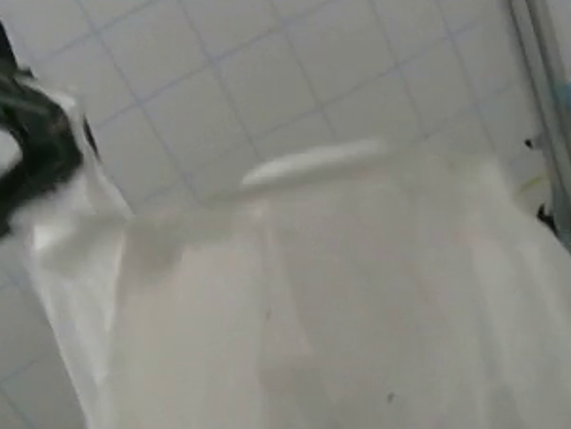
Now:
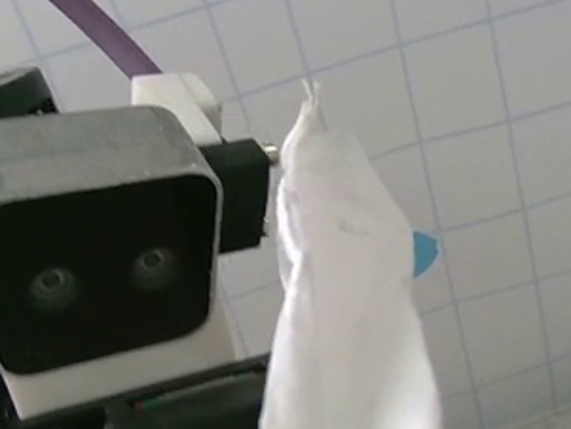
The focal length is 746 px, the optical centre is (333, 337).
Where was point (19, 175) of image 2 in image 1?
moved
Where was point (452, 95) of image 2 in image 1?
[266, 95]
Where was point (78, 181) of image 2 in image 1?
moved
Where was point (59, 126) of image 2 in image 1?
moved
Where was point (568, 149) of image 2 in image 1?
[378, 119]
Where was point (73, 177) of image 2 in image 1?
moved
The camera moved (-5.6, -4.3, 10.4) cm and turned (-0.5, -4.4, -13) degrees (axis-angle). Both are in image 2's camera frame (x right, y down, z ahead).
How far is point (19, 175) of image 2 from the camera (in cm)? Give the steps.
Match in image 1: it moved, so can't triangulate
Estimated depth ≈ 11.6 cm
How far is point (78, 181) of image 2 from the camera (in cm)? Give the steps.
Match in image 1: it moved, so can't triangulate
Estimated depth ≈ 11.8 cm
